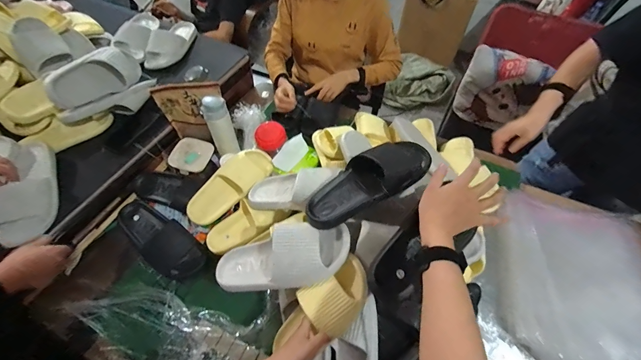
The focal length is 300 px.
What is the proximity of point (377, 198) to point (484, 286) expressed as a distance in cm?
36.6

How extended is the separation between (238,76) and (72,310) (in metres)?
0.792

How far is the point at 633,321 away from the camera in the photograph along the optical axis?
0.638 m

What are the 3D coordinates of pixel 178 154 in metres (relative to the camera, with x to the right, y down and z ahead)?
(-0.398, -0.072, 0.845)

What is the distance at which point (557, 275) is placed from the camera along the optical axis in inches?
27.12

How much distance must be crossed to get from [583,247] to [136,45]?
4.641 ft

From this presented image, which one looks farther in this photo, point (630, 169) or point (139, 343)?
point (630, 169)

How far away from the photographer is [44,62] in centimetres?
79.4

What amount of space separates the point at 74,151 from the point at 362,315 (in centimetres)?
81.9

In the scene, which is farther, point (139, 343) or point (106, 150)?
point (106, 150)

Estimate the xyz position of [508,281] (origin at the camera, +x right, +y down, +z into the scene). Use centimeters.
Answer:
(43.4, 23.4, 69.5)

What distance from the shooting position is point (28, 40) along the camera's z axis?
755 mm

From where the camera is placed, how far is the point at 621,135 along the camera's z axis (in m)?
0.769

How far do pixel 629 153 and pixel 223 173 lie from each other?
1034 mm

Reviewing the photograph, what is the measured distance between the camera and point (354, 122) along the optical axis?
3.003 feet

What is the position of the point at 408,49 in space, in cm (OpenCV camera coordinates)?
(59.4, -88.1, 202.3)

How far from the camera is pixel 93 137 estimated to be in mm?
837

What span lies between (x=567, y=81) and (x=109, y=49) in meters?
1.199

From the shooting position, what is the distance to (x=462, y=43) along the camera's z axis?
6.041ft

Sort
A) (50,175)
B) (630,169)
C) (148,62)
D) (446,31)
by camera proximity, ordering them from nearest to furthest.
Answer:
(50,175) → (630,169) → (148,62) → (446,31)

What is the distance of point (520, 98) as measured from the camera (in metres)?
1.226

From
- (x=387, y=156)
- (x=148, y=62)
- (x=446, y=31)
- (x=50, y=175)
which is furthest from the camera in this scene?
(x=446, y=31)

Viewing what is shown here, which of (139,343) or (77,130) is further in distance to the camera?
(77,130)
